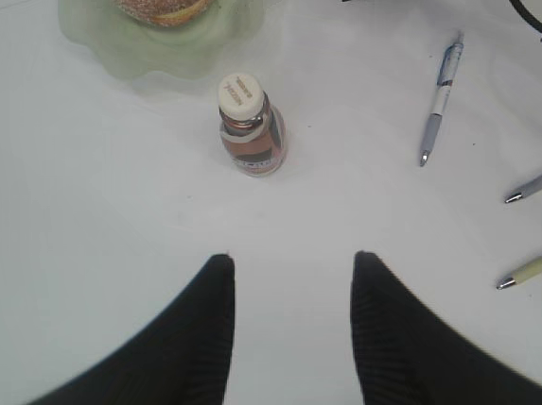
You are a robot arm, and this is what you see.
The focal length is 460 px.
[request] Hey, if I nudge the gripper 11 cm forward, are the fingertips going to end up short of the bottle seen at (253, 130)?
Options: No | Yes
[reply] Yes
[request] which way from the bottle seen at (253, 130) is the gripper in the image, left or right?
Options: left | right
[reply] right
